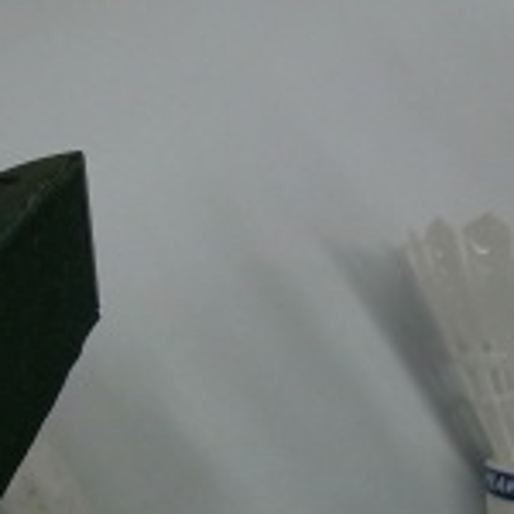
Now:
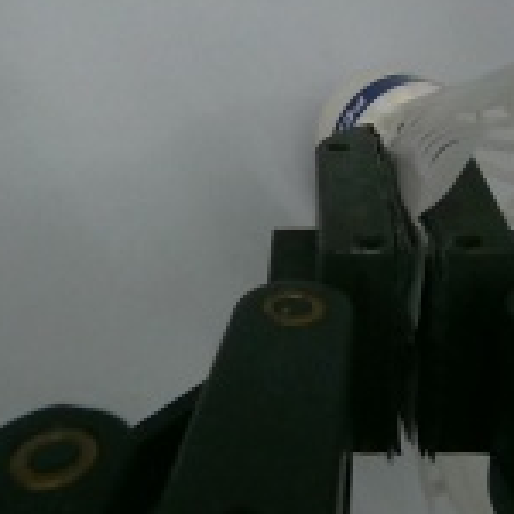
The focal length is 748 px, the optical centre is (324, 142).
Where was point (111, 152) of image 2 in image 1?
out of view
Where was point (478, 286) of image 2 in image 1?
on the gripper
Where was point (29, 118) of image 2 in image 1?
out of view
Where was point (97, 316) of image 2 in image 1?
out of view
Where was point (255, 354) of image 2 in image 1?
on the gripper
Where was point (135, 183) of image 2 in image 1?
out of view
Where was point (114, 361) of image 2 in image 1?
out of view
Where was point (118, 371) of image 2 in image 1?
out of view
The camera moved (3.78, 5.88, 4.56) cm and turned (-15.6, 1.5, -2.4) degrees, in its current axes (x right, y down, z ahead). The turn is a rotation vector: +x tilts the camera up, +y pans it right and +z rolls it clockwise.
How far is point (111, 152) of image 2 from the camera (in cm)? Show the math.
In image 1: out of view, so can't triangulate
Depth by eye: about 14.2 cm
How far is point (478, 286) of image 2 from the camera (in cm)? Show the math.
In image 1: it moves with the camera, so can't triangulate
Depth by eye: about 7.5 cm
